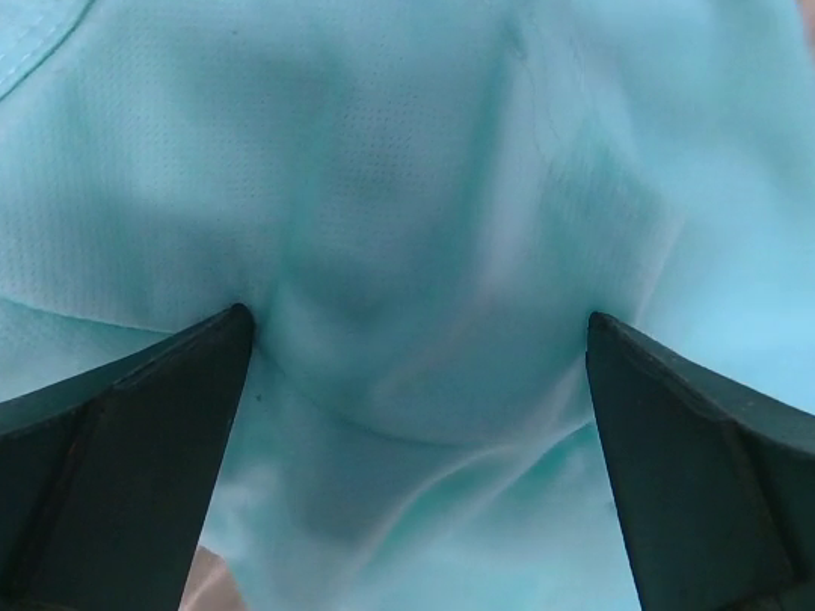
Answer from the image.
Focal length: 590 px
would 5.5 cm of forward travel leave the gripper short of the teal cloth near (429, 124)
(Y/N)
Answer:
N
what's the side-to-side gap from the fingers to the teal cloth
Give it in centimeters.
Answer:
right by 0.3 cm
